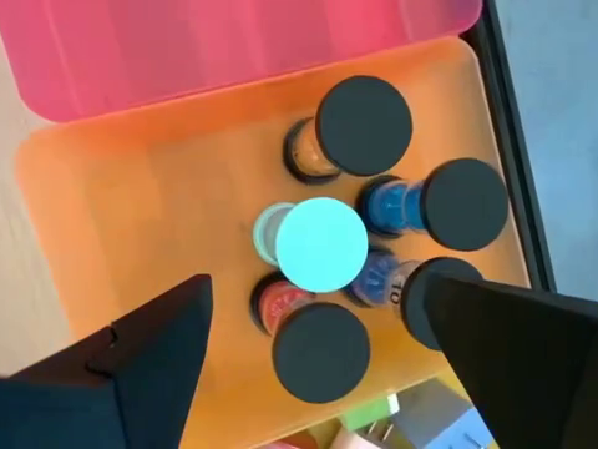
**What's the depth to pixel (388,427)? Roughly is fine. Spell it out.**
Twenty-nine centimetres

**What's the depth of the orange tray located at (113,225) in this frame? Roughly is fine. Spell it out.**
Twenty-six centimetres

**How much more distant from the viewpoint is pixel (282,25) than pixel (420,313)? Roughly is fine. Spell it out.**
Eight centimetres

